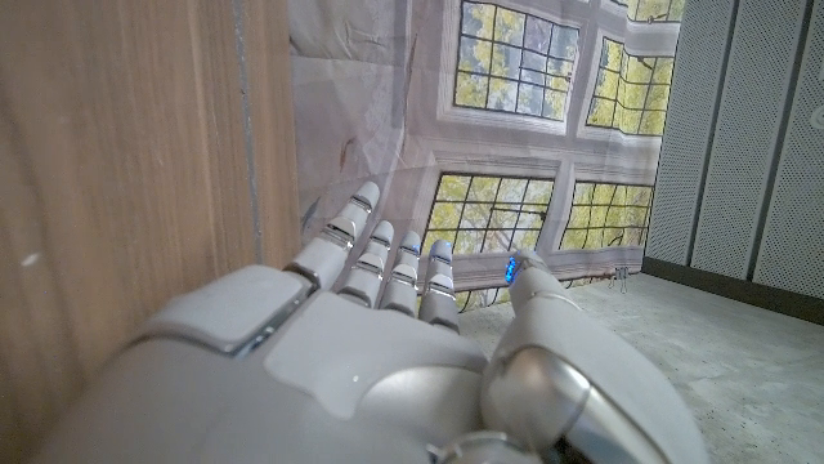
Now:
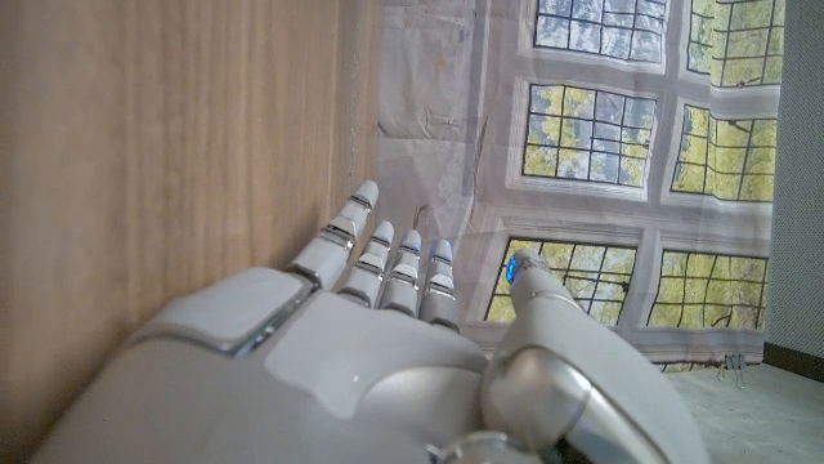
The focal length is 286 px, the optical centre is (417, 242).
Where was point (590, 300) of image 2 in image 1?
[513, 230]
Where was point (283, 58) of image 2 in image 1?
out of view
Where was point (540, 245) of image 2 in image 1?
[469, 179]
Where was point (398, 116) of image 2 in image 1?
[313, 29]
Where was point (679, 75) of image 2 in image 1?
[601, 4]
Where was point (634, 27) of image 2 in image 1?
out of view
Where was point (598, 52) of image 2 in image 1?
out of view
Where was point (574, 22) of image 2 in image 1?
out of view
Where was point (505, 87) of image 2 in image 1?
[434, 1]
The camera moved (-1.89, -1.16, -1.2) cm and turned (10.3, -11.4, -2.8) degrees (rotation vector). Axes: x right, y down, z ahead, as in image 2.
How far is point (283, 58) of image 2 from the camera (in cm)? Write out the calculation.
Same point in image 1: out of view, so can't triangulate
Depth ≈ 13.5 cm
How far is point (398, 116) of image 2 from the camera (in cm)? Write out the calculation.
Same point in image 1: (313, 29)
Lens distortion: small, but non-square pixels can throw off triangulation
Depth ≈ 56.1 cm
